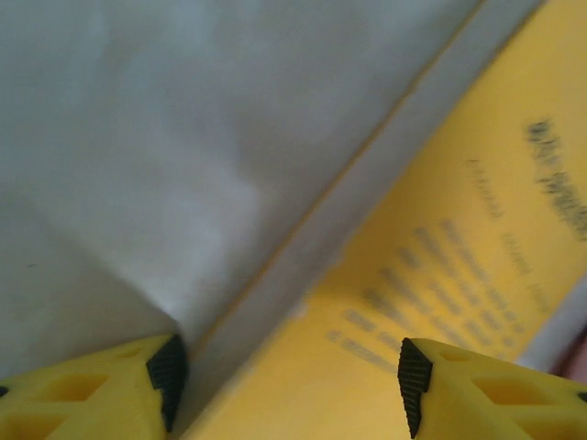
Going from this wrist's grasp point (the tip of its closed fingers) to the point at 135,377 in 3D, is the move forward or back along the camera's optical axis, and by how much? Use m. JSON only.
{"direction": "back", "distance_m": 0.025}

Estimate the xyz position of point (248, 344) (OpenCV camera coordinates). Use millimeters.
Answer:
(-10, 32, 94)

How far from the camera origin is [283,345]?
9.6cm

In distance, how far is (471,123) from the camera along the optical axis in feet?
0.321

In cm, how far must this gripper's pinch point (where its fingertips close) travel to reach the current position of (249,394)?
1.6

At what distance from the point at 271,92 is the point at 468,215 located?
0.236ft

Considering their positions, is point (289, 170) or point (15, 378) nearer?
point (15, 378)

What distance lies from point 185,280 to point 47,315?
29mm

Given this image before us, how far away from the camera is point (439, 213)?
10.5 centimetres

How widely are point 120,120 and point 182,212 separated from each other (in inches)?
0.90

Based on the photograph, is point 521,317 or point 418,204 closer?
point 418,204

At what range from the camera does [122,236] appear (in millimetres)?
77

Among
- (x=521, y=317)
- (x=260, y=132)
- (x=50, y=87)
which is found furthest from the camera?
(x=521, y=317)

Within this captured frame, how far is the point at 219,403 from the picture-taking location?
93mm

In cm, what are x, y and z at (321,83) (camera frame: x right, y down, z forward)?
(0.8, -3.3, 8.5)

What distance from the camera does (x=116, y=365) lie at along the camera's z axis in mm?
73

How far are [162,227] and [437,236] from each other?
0.078m

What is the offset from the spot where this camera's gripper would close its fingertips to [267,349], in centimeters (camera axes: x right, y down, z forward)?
(-0.6, -0.1, 0.0)

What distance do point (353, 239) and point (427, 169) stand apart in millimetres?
28

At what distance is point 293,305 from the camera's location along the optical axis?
9.4 cm

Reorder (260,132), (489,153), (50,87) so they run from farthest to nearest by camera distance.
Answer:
(489,153), (260,132), (50,87)

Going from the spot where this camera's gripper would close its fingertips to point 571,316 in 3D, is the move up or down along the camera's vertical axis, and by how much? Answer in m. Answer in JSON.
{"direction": "down", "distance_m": 0.024}

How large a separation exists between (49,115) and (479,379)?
9.4cm

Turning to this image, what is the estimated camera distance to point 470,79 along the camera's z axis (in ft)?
0.309

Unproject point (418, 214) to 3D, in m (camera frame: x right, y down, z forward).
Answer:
(0.037, -0.002, 0.101)

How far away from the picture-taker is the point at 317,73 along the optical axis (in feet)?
0.276
